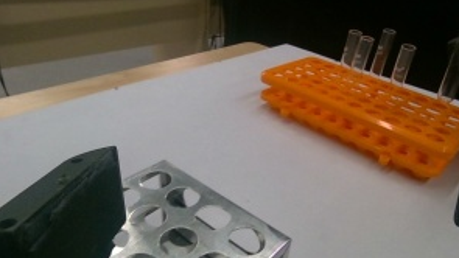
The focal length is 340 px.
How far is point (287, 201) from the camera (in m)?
0.311
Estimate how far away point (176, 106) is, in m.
0.446
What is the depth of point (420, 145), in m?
0.330
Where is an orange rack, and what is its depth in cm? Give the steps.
Pixel: (394, 123)
Endpoints: (262, 73), (457, 150)
Size in pixels = √((457 − 262)² + (150 − 73)²) = 210 px
Actual size ≈ 23.9 cm
Depth = focal length × actual size / size in pixels = 340 × 23.9 / 210 = 38.7 cm
